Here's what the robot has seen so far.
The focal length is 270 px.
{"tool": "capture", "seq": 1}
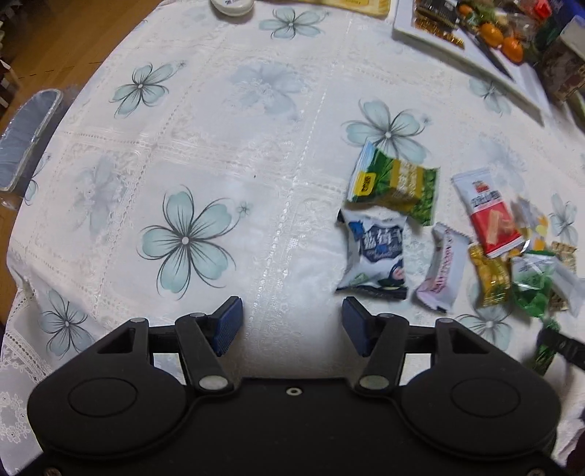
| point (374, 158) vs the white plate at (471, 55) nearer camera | Point (374, 158) |
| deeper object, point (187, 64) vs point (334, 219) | Point (187, 64) |
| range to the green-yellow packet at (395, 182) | 17.3 centimetres |
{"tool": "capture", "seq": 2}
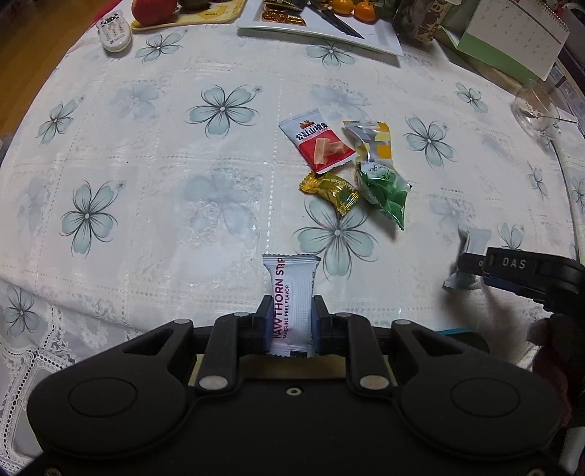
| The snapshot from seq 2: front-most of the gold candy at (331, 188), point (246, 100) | The gold candy at (331, 188) |
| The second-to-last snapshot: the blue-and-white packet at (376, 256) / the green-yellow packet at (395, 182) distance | 5.2 centimetres |
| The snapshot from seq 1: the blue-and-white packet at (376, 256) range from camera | 16.7 centimetres |
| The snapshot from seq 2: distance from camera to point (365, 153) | 25.6 centimetres |
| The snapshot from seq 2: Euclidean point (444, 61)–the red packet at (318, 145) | 35.8 centimetres |
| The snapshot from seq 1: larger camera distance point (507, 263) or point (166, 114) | Point (166, 114) |
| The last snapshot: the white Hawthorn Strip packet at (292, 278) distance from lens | 15.5 centimetres |
